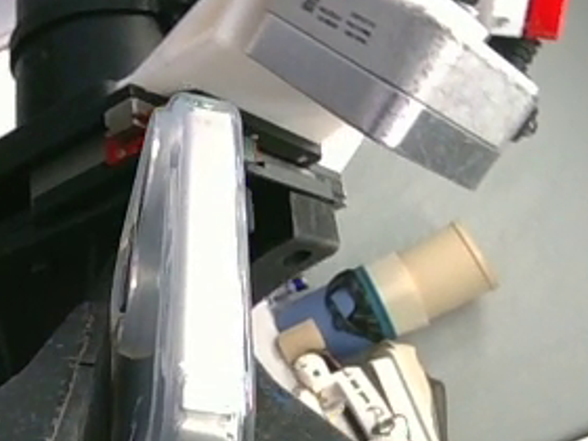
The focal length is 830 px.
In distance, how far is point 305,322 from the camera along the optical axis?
2313mm

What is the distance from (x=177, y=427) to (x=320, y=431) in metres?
0.02

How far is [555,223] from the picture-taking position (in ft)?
8.52

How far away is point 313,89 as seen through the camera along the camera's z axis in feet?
0.48

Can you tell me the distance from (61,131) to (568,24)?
308.5cm

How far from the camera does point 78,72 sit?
0.668 feet

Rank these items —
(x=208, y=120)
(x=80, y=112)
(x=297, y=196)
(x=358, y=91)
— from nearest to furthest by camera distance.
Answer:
(x=208, y=120)
(x=358, y=91)
(x=80, y=112)
(x=297, y=196)

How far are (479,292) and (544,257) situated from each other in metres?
0.29

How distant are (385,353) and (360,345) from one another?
0.334ft

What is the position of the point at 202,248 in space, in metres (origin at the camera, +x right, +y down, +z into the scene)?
(-0.011, 0.003, 0.100)

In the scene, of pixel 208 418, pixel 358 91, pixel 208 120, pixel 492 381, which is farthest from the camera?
pixel 492 381

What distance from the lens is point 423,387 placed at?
224.1 centimetres

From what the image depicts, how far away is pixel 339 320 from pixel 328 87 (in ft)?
7.16

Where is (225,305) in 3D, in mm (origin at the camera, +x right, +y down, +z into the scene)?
(-8, 10, 94)

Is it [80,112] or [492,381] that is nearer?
[80,112]

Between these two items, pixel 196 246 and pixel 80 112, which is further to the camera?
pixel 80 112

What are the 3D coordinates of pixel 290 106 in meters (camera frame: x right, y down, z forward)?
(-0.001, -0.026, 0.189)

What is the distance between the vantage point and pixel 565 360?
7.691 feet

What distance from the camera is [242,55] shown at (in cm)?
16.2

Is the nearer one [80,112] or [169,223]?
[169,223]

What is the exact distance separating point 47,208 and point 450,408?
7.462 ft

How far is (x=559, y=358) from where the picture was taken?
235.3 cm

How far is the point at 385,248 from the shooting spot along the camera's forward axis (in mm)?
2696
